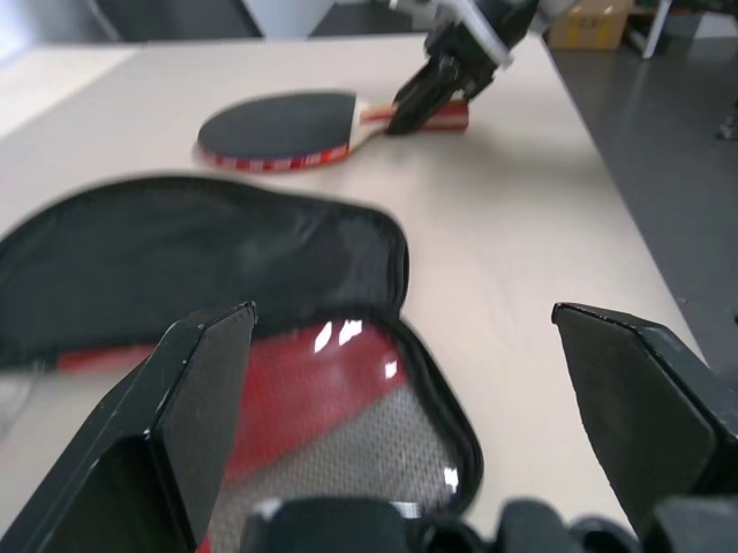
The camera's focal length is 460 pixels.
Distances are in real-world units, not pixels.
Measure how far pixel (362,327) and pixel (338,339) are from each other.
about 1.4 centimetres
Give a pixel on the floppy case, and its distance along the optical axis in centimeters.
(206,254), 30.2 centimetres
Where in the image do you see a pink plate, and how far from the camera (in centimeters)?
No pink plate in view, so I can't say.
